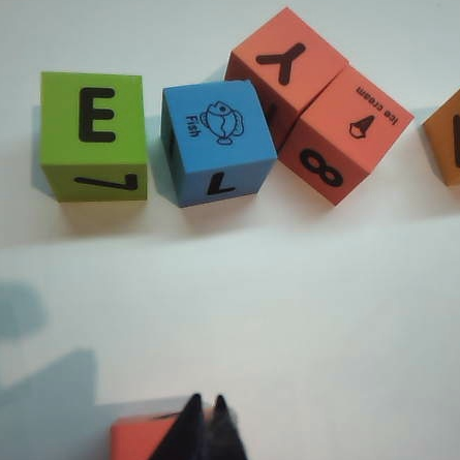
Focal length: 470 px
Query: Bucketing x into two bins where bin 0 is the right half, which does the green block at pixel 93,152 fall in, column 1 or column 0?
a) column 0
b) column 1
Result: b)
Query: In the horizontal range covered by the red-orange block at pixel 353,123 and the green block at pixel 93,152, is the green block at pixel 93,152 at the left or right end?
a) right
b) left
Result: b)
